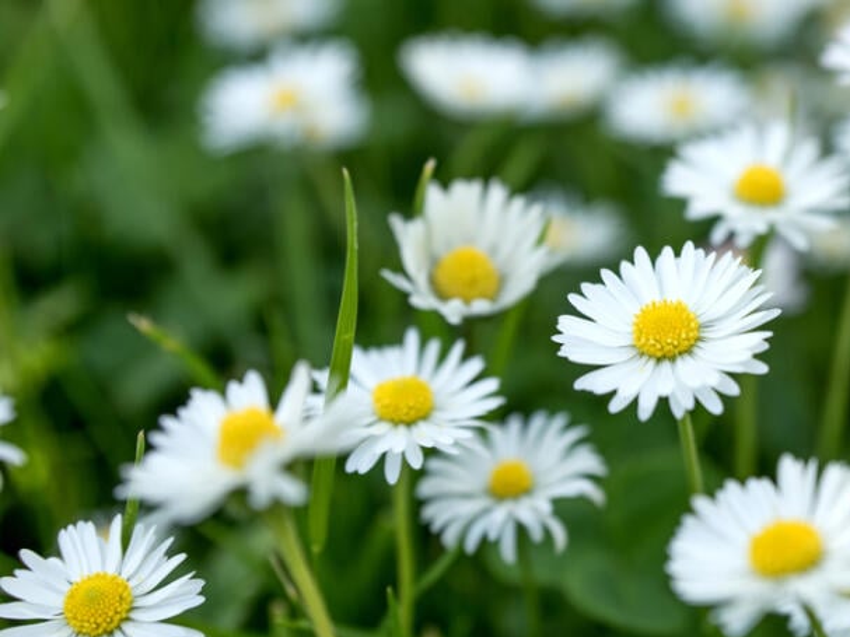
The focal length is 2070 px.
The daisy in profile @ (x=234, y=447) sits 20 centimetres from the camera.
